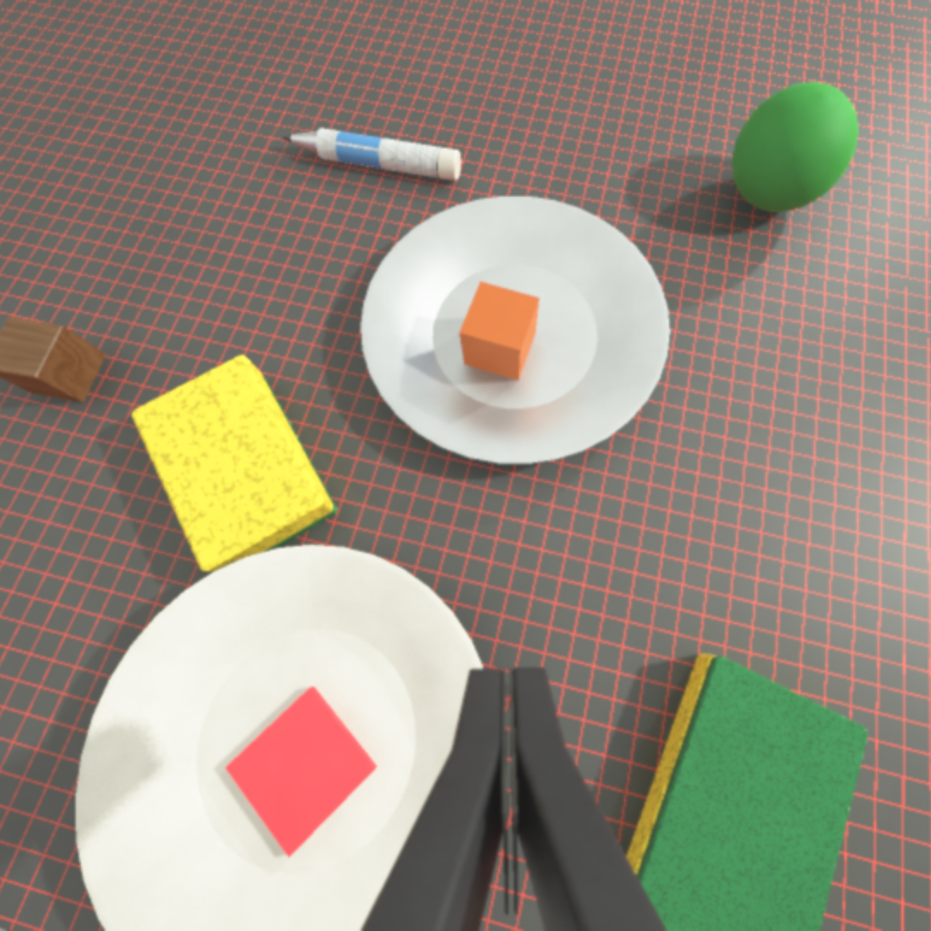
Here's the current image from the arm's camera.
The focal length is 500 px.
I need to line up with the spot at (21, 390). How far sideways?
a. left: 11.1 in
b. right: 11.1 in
a.
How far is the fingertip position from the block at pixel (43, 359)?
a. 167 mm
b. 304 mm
b.
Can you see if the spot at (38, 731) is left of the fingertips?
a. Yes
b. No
a.
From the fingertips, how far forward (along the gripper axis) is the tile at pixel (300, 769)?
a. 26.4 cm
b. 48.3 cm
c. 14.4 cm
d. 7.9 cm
d.
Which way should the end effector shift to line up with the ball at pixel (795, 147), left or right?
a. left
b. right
b.
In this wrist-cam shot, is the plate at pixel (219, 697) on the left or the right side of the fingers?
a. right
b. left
b.
